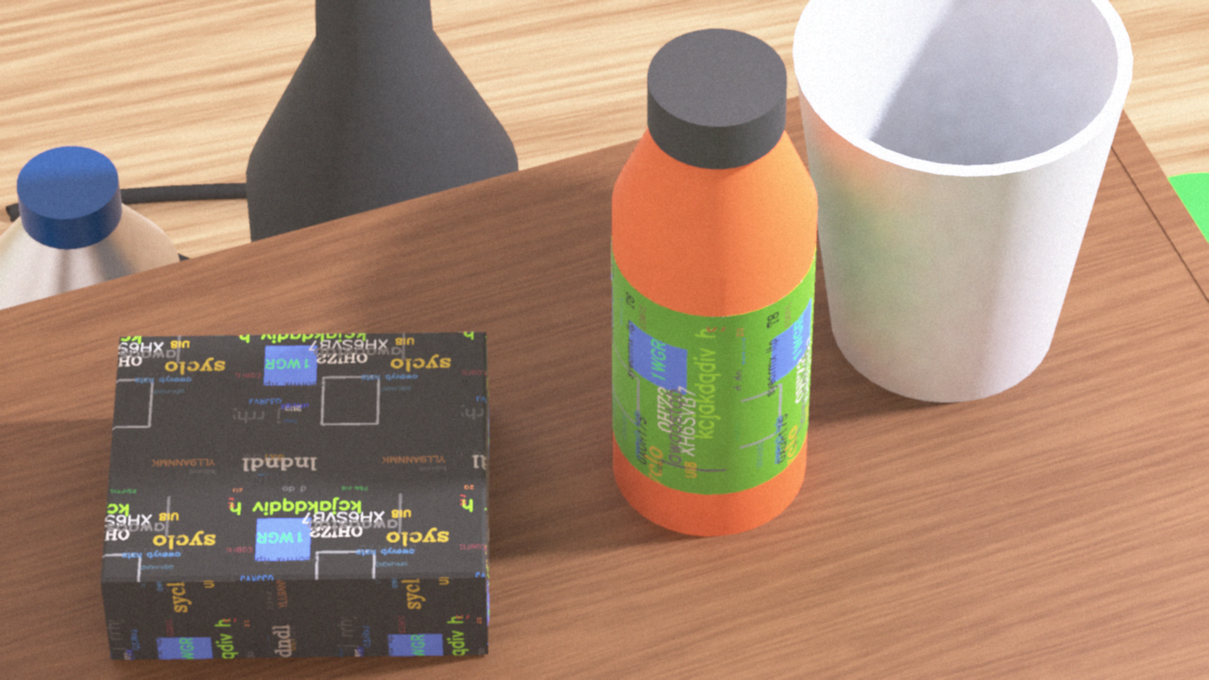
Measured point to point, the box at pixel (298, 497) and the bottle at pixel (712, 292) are 4 inches apart.
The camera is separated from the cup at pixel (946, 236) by 40 inches.
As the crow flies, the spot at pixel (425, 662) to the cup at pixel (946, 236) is 6 inches.
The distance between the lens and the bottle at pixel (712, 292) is 39 inches.
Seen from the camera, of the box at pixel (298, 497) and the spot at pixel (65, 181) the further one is the spot at pixel (65, 181).
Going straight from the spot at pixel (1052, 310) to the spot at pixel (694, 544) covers 4 inches.
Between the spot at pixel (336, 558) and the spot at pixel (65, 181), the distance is 14 inches.
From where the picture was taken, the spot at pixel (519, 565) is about 41 inches away.
